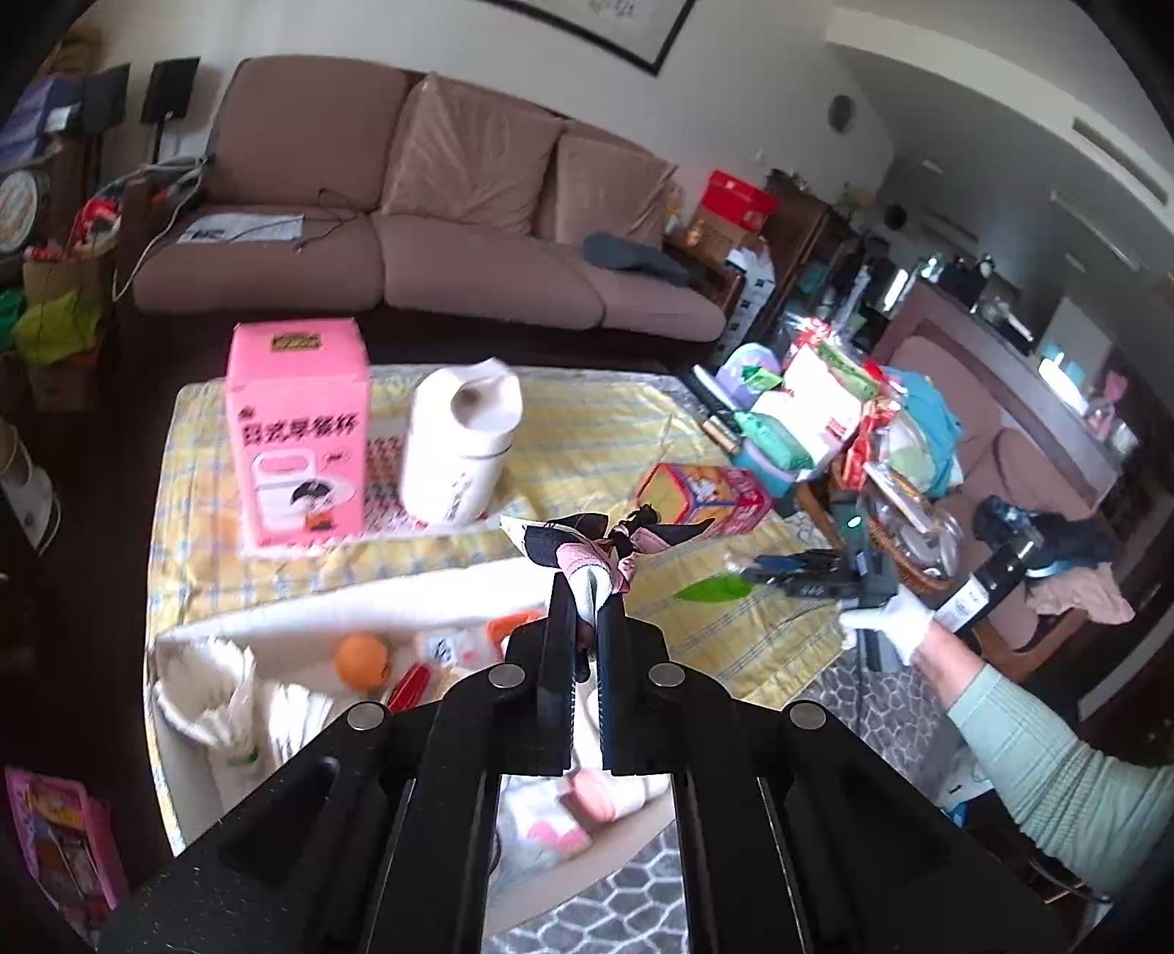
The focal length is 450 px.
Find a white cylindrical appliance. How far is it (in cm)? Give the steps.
Position in the image: (462, 448)
Edge pixels: (407, 431), (510, 450)
Size in pixels = √((510 - 407)² + (450 - 431)²) = 105 px
Actual size ≈ 8.4 cm
Depth = focal length · actual size / size in pixels = 450 · 8.4 / 105 = 36.0 cm
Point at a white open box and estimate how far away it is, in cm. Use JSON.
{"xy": [220, 632], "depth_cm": 19.0}
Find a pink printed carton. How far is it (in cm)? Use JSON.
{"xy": [297, 434], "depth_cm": 25.6}
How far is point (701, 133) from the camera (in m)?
1.772
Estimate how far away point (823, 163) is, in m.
2.266
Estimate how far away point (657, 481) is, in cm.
50.4
